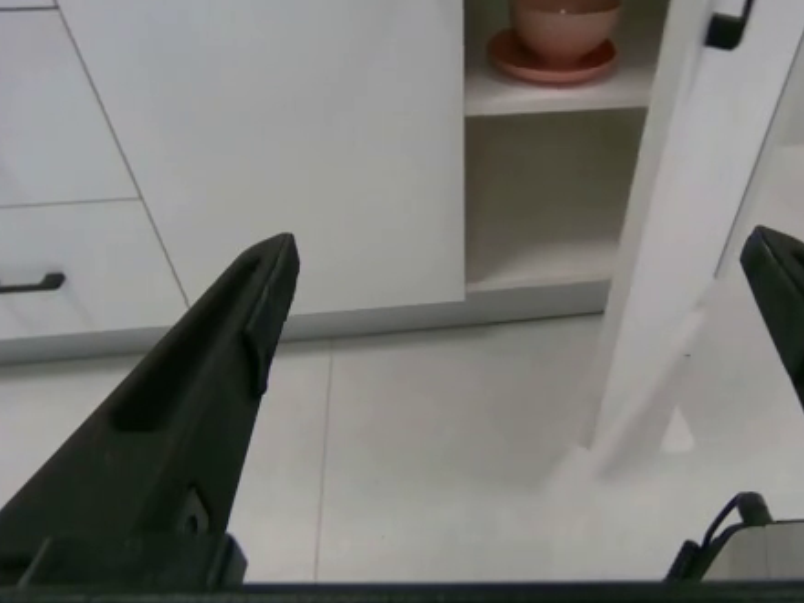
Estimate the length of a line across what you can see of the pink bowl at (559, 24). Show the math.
Real span ≈ 12.7 cm
Edge pixels: (512, 24), (614, 24)
Apparent span = 614 − 512 = 102 px
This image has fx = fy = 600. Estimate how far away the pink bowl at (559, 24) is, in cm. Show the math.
Distance = focal length × real span ÷ apparent span = 600 × 12.7 ÷ 102 = 74.7 cm
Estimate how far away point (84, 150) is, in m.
0.66
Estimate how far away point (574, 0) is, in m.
0.80
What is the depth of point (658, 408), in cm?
86.9
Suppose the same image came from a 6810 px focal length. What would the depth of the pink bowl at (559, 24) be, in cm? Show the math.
Distance = focal length × real span ÷ apparent span = 6810 × 12.7 ÷ 102 = 847.9 cm
